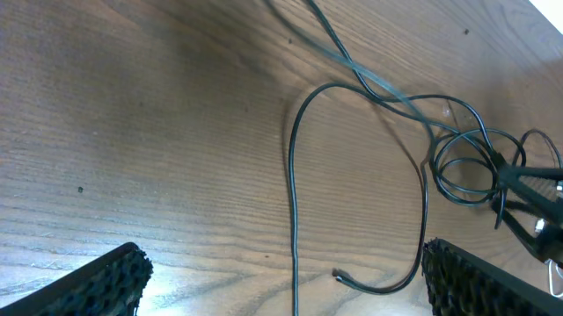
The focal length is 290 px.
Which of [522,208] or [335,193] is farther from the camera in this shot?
[522,208]

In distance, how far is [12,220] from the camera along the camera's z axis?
17.6 cm

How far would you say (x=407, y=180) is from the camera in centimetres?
36.6

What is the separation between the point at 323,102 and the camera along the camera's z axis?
0.303m

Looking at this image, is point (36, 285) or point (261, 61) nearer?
point (36, 285)

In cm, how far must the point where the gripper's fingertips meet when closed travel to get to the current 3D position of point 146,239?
15.8

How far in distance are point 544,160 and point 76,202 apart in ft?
2.581

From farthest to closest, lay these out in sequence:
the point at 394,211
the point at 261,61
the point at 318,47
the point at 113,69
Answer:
the point at 394,211 → the point at 318,47 → the point at 261,61 → the point at 113,69

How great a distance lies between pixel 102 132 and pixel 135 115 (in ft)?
0.083

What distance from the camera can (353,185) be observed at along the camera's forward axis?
31.9cm

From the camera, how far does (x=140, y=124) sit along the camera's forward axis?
214mm

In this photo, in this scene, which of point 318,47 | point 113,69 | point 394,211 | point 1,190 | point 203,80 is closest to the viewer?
point 1,190

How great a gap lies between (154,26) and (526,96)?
2.192 feet

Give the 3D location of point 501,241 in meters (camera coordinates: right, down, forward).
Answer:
(0.373, 0.143, 0.484)

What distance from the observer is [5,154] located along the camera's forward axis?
0.176m

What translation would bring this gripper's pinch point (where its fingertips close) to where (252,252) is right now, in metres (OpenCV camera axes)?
(-0.027, 0.050, 0.160)

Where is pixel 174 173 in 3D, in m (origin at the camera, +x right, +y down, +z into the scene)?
(-0.086, 0.012, 0.225)

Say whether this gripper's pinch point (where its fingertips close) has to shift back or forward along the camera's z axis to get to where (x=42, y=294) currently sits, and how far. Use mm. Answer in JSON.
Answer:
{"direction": "back", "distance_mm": 33}

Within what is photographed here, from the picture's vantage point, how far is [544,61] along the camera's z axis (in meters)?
0.608

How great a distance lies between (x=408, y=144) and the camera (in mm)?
370

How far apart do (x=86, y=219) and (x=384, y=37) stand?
364 mm

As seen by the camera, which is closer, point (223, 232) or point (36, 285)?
point (36, 285)

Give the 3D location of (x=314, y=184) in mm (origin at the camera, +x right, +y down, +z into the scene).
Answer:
(31, 27, 293)

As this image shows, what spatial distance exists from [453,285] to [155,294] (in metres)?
0.209

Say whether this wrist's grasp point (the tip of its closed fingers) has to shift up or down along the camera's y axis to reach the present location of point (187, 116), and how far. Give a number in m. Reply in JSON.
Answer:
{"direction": "up", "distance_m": 0.068}

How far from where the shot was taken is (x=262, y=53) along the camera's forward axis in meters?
0.269

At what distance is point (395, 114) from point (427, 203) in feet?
0.432
